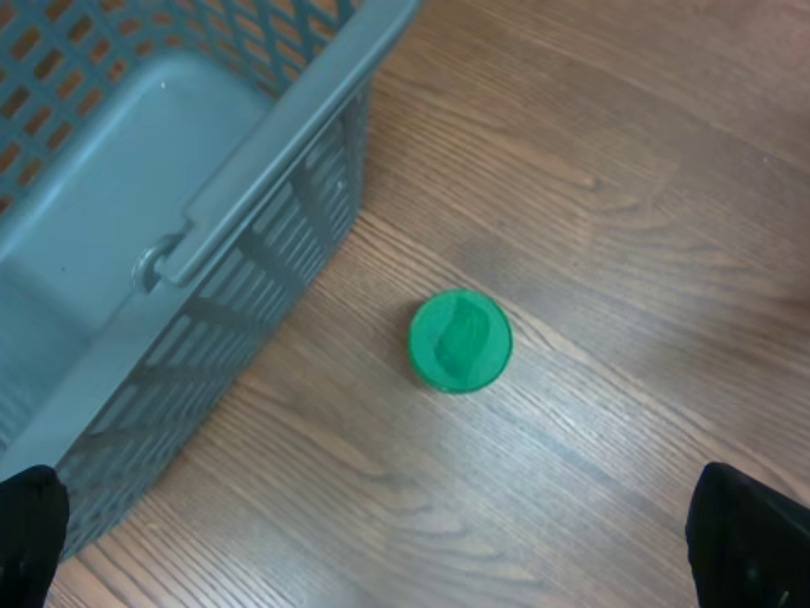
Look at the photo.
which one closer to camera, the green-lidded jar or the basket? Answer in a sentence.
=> Measured from the camera, the closer of the green-lidded jar and the basket is the green-lidded jar.
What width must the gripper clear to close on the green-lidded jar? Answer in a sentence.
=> The width of the green-lidded jar is 6.4 centimetres.
